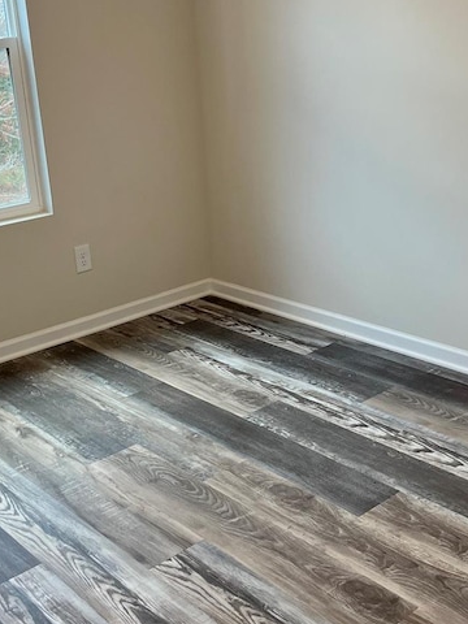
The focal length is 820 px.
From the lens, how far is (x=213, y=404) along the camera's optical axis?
303 cm

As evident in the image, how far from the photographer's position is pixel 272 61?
140 inches

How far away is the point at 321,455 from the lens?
264 cm

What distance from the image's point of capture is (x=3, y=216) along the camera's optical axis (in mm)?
3513

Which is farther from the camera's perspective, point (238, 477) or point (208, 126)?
point (208, 126)

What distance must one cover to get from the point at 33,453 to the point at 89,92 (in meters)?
1.66

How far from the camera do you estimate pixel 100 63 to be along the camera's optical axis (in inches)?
142

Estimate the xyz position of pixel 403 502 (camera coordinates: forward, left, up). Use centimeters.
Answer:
(237, -49, -55)

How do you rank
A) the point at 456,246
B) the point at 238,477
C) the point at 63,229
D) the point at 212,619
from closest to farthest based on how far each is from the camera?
the point at 212,619
the point at 238,477
the point at 456,246
the point at 63,229

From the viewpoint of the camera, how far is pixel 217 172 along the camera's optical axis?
404 centimetres

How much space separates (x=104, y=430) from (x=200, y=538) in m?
0.76

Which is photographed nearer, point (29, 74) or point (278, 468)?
point (278, 468)

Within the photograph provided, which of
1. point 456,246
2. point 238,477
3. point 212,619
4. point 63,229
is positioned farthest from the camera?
point 63,229

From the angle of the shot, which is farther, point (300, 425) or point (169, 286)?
point (169, 286)

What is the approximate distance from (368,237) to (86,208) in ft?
4.19

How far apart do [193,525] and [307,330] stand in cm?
152

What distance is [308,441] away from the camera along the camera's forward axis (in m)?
2.73

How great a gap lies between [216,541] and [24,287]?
1.76 meters

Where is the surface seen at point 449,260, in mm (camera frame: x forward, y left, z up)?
(3125, -820, 196)

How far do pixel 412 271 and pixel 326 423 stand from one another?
800 millimetres

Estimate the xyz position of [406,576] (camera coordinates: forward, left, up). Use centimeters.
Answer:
(207, -43, -66)

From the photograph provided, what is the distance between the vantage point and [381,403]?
116 inches

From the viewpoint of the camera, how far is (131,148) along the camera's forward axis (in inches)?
150
